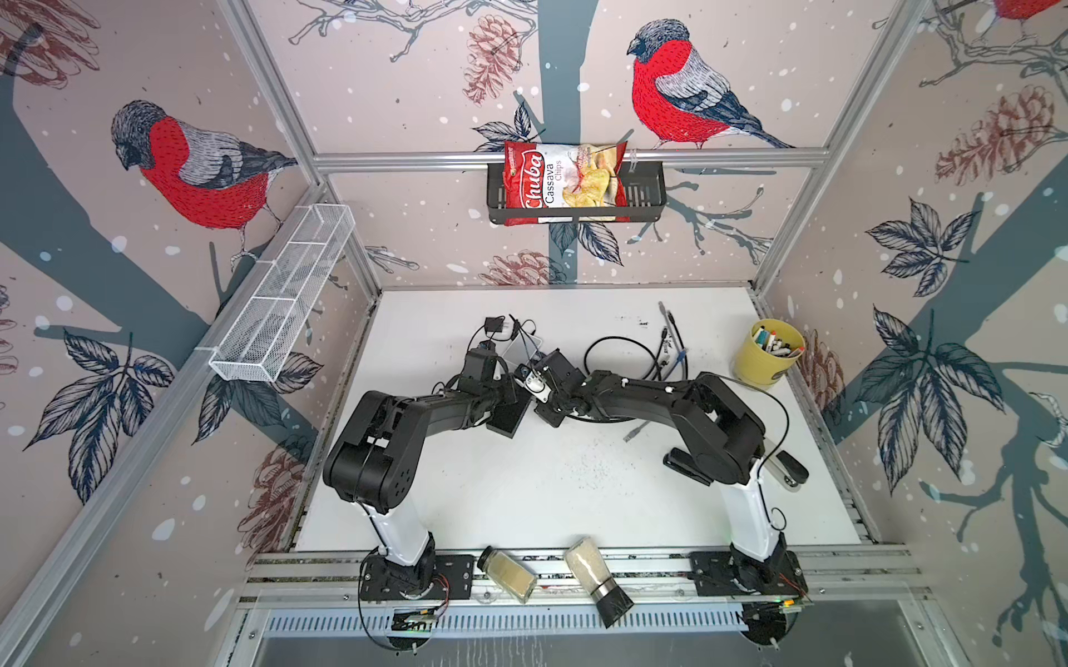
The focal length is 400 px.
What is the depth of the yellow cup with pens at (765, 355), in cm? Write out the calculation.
Real size ≈ 17.8 cm
Opposite edges: (741, 385), (789, 325)
Apparent size = sqrt((789 - 741)^2 + (385 - 325)^2) = 77 px
Depth = focal length * real size / apparent size = 400 * 17.8 / 77 = 92.5 cm
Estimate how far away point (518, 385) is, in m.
0.896
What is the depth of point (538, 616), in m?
0.707
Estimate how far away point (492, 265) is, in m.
1.243
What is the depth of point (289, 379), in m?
0.893
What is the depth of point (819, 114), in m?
0.916
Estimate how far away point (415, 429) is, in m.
0.502
